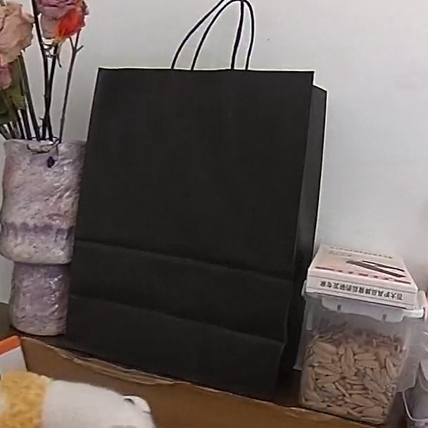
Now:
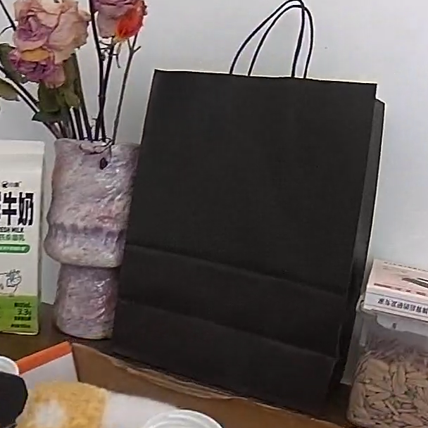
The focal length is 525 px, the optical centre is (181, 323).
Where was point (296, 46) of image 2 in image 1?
[235, 38]
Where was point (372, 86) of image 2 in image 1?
[309, 74]
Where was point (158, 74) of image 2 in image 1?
[101, 72]
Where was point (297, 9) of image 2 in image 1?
[237, 2]
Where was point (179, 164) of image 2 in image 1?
[124, 159]
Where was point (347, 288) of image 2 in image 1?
[293, 274]
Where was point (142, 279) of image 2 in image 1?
[92, 273]
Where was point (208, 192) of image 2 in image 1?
[153, 185]
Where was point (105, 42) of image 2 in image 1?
[47, 43]
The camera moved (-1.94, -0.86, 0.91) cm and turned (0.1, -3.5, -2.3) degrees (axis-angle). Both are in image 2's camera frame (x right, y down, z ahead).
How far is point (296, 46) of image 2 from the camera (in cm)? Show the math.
In image 1: (235, 38)
Lens distortion: too large to triangulate
Depth by eye ~ 53.3 cm
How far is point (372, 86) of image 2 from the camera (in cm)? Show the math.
In image 1: (309, 74)
Lens distortion: too large to triangulate
Depth by eye ~ 41.3 cm
